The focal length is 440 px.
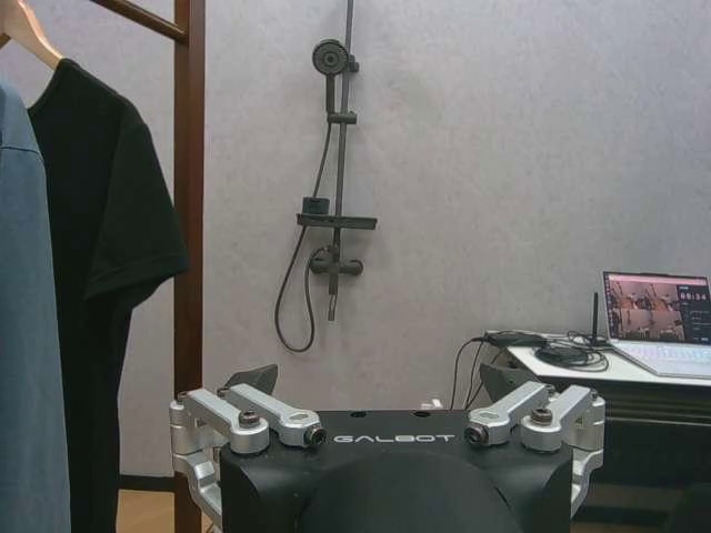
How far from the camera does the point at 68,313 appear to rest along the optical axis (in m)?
0.468

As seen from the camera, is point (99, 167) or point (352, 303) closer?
point (99, 167)

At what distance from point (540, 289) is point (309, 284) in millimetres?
872

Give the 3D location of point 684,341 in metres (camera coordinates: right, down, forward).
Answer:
(1.060, 0.221, 1.407)

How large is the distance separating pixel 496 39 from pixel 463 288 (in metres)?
0.910

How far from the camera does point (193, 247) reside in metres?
0.791

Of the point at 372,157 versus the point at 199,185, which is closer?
the point at 199,185

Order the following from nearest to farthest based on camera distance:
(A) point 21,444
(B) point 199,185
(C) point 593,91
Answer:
(A) point 21,444 < (B) point 199,185 < (C) point 593,91

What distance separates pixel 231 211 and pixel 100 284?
4.104 ft

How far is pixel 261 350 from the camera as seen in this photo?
1700 millimetres

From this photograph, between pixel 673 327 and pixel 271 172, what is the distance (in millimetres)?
1477

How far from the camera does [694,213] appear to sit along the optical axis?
5.266ft

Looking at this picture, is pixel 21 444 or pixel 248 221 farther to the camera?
pixel 248 221

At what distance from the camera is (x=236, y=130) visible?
1.624m

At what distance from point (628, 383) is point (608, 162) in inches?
33.95

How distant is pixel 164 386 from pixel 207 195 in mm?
769

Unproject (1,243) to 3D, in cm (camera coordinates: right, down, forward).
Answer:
(-28.5, -2.4, 34.7)

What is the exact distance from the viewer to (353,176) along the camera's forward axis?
1628 mm

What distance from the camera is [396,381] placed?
1697 mm

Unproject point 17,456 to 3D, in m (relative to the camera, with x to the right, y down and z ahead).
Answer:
(-0.277, 0.150, 0.355)

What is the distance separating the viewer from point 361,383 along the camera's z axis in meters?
1.701

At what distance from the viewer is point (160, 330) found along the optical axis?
170.5 centimetres

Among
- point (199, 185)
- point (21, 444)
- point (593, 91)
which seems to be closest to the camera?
point (21, 444)
